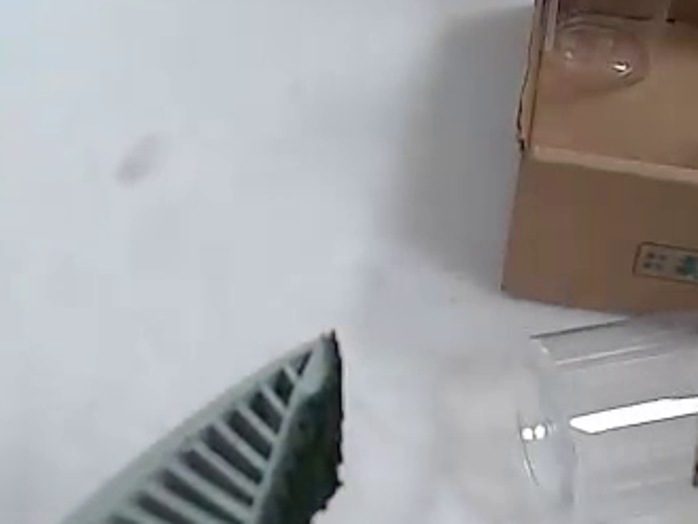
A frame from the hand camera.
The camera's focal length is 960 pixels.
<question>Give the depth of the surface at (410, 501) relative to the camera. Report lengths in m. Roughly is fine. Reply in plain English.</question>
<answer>Close to 0.26 m.</answer>
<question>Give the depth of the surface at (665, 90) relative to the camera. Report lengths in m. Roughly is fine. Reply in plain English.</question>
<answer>The depth is 0.37 m.</answer>
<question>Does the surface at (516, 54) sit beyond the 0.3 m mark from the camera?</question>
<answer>yes</answer>
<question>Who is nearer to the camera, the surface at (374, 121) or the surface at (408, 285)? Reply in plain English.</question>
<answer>The surface at (408, 285).</answer>
